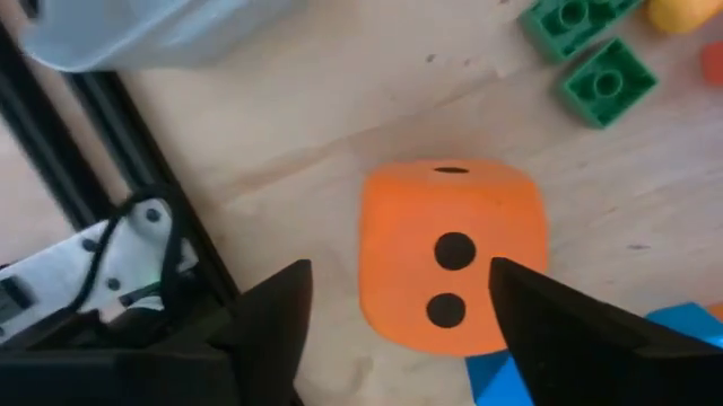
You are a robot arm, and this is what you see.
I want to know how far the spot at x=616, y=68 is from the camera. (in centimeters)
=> 17.8 cm
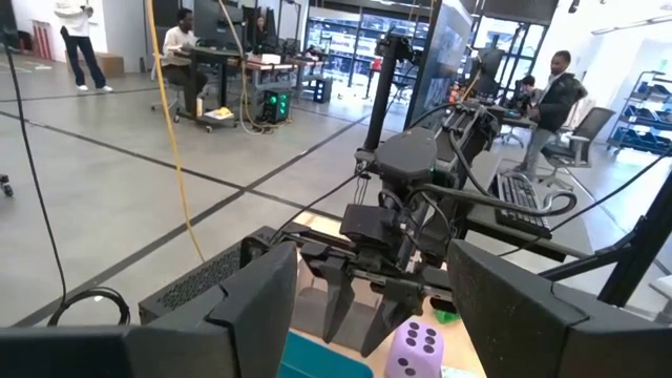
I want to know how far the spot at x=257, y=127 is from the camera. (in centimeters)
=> 460.4 cm
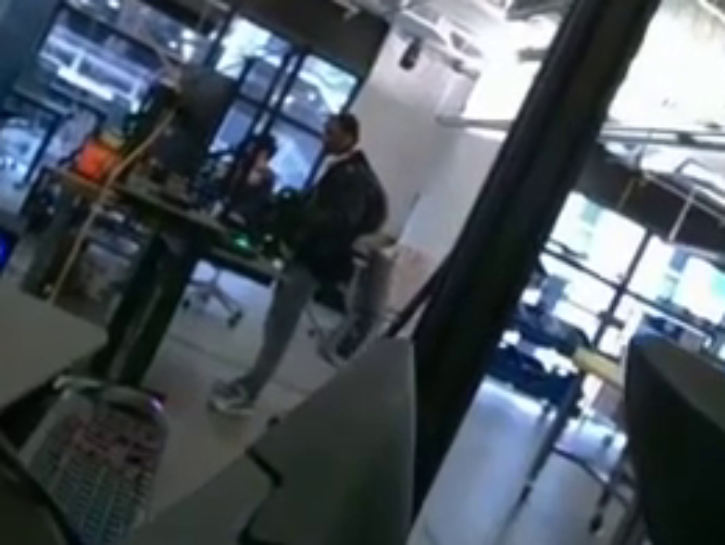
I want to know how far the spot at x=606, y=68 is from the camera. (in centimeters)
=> 44.2 cm
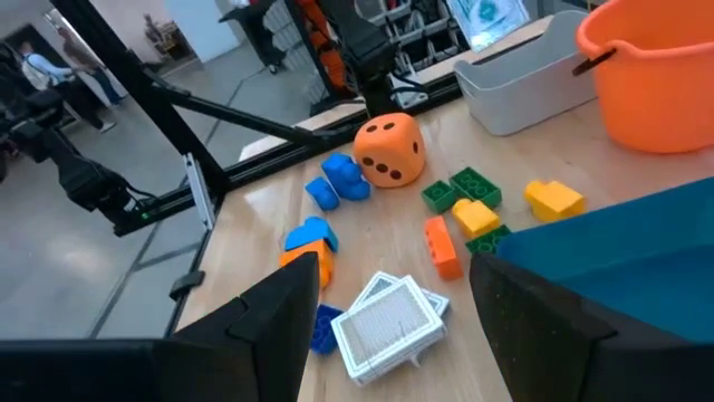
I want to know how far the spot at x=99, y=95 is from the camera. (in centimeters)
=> 515.2 cm
